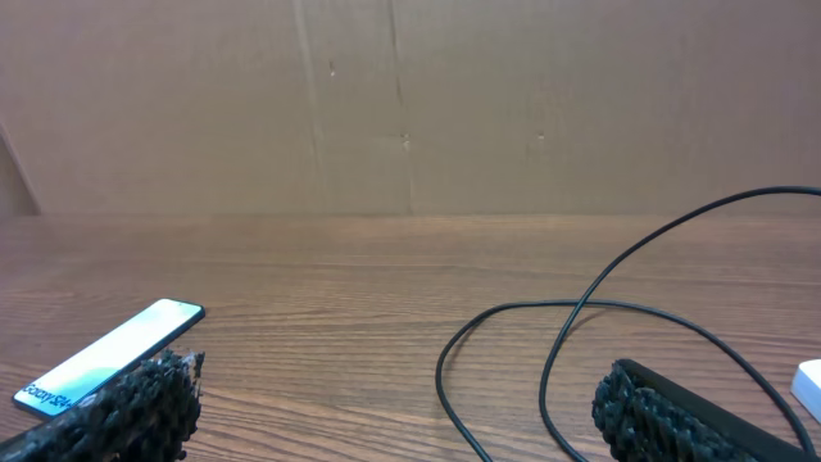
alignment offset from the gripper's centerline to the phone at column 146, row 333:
273 mm to the left, then 206 mm down.
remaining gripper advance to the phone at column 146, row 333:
273 mm.
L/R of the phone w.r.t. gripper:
Left.
